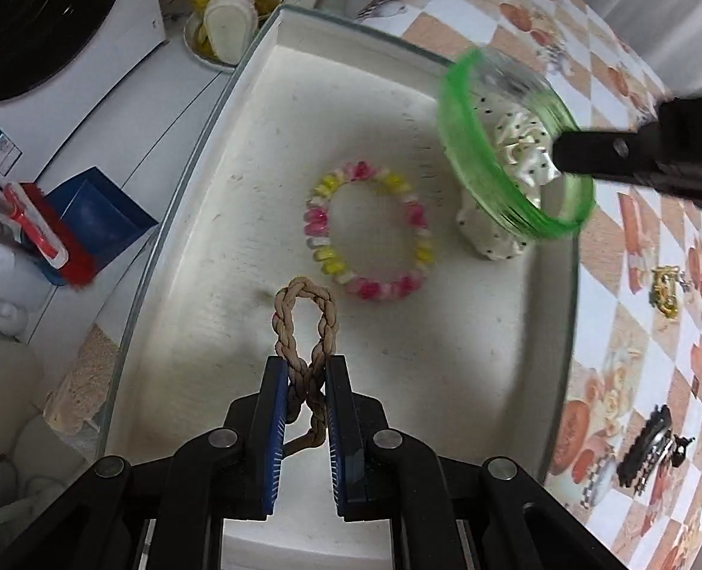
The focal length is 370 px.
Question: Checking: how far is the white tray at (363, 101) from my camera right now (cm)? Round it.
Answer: 21 cm

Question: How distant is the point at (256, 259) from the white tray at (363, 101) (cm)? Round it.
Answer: 12 cm

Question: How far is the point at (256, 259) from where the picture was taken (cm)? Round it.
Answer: 17 cm

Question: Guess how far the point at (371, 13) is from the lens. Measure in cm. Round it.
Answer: 25 cm

